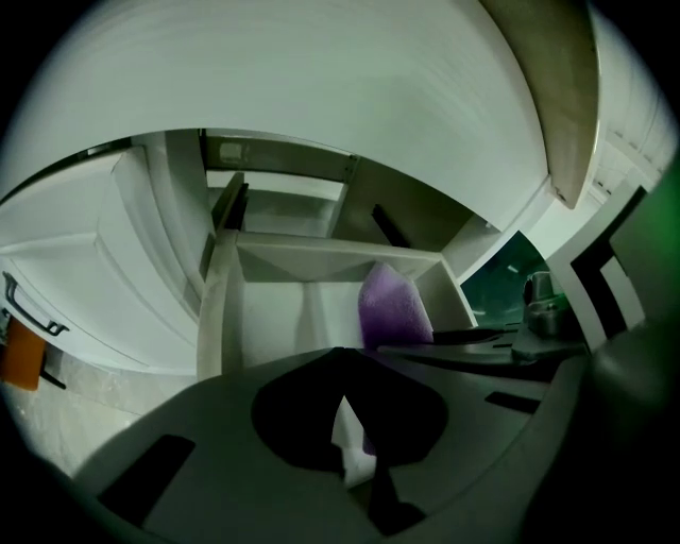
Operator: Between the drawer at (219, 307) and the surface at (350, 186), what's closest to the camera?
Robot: drawer at (219, 307)
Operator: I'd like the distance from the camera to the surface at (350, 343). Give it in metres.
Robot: 0.150
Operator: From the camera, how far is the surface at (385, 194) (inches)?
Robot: 13.0
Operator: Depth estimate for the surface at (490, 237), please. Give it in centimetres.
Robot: 15.3
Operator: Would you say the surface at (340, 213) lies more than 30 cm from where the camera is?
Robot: yes
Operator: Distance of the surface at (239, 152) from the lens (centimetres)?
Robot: 30.7
